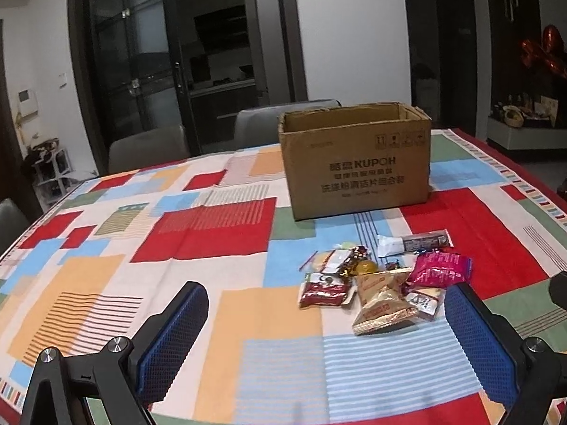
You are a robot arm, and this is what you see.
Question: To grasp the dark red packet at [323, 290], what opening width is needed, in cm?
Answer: 5.7 cm

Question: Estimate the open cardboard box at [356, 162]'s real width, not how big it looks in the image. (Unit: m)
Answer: 0.232 m

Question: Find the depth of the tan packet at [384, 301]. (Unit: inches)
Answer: 10.7 in

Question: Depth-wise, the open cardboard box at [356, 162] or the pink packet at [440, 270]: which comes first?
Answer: The pink packet

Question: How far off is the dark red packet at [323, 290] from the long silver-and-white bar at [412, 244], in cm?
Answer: 14.1 cm

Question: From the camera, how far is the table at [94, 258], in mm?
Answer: 424 mm

